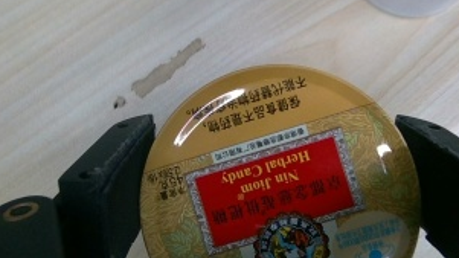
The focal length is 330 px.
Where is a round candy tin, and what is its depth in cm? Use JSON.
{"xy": [281, 187], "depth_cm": 7.4}
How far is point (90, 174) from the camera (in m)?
0.067
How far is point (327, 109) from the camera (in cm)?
7.7
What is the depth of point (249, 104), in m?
0.077
